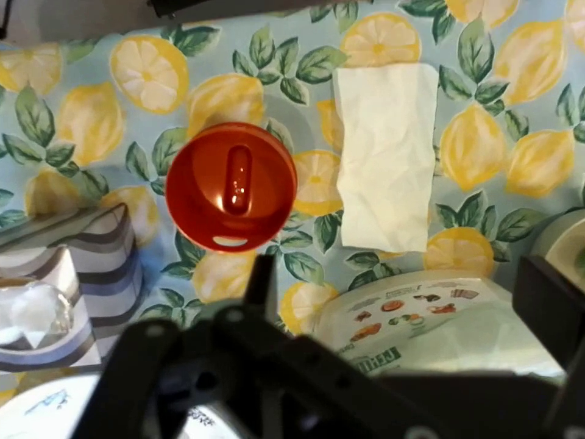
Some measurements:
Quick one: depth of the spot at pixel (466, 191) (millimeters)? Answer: 478 millimeters.
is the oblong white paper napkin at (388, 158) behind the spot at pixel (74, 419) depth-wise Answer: No.
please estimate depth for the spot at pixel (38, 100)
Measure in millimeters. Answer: 465 millimeters.
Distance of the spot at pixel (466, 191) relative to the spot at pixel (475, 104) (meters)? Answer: 0.092 meters.
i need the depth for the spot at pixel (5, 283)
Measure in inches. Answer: 14.8 inches.
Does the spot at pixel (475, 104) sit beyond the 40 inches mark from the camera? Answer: No.
